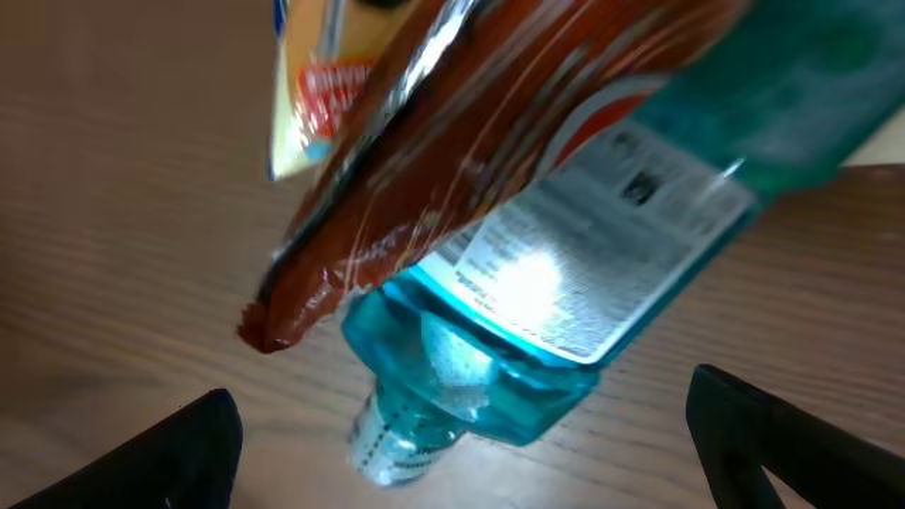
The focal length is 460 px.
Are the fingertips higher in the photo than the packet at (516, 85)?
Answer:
no
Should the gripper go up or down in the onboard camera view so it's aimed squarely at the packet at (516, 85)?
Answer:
up
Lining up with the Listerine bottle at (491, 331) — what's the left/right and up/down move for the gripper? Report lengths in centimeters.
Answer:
right 1.1; up 0.5
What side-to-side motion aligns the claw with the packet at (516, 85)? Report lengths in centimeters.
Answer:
right 1.2
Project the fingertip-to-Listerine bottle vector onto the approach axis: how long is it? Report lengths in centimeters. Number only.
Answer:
2.6
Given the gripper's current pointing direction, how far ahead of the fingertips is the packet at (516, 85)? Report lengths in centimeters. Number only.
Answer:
1.4
